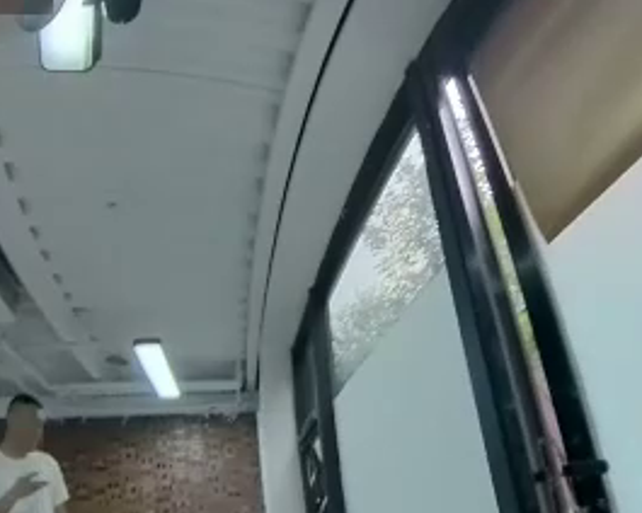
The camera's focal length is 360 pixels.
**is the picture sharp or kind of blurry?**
kind of blurry

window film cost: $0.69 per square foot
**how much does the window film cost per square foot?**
$0.69

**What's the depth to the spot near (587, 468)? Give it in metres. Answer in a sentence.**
The depth is 0.40 metres.

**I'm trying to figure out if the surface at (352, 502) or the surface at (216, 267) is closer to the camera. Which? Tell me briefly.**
The surface at (352, 502), by the look of it.

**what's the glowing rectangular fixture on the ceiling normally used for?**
it's used to light up the room.

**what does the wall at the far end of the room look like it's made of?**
brick

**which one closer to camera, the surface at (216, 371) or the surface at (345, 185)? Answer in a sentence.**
The nearer one is the surface at (345, 185).

